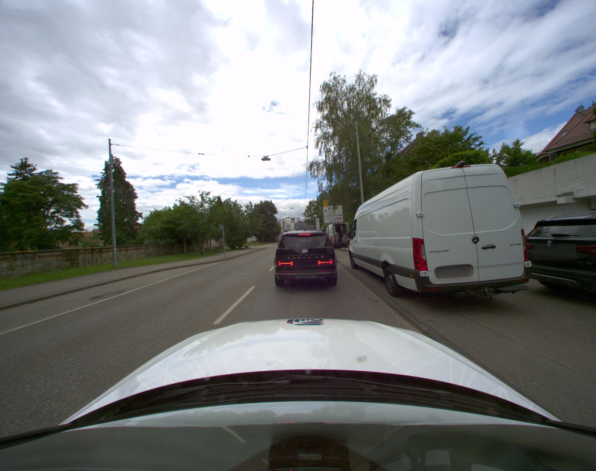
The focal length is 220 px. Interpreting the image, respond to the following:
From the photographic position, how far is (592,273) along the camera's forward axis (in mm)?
3583

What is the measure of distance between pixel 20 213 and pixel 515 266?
53.6 m

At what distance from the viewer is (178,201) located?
21.6 meters

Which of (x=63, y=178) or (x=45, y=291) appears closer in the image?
(x=45, y=291)

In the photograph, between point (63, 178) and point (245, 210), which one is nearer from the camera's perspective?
point (245, 210)

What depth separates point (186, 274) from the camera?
1104cm

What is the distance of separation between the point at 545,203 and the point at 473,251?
8.78 meters

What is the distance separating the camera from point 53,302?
22.4 feet

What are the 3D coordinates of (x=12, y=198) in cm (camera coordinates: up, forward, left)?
(501, 3192, 4142)

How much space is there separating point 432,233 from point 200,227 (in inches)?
881

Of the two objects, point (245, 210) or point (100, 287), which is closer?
point (100, 287)

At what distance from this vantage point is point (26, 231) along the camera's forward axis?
32.3 meters

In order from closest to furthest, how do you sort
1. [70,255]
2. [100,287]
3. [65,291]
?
[65,291] → [100,287] → [70,255]

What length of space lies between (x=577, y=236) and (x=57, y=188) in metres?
57.2

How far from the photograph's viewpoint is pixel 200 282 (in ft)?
26.4

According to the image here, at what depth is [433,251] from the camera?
3.88 metres

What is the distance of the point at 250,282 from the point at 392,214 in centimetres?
488

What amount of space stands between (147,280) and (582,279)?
13.6 m

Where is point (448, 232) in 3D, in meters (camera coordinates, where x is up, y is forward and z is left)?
(0.03, 3.92, -2.58)

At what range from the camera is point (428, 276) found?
3.91 metres

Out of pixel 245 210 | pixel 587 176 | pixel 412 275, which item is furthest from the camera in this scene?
pixel 245 210

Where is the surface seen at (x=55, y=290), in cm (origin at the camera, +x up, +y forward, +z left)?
(-210, 843, 935)

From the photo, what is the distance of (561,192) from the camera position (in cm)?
797
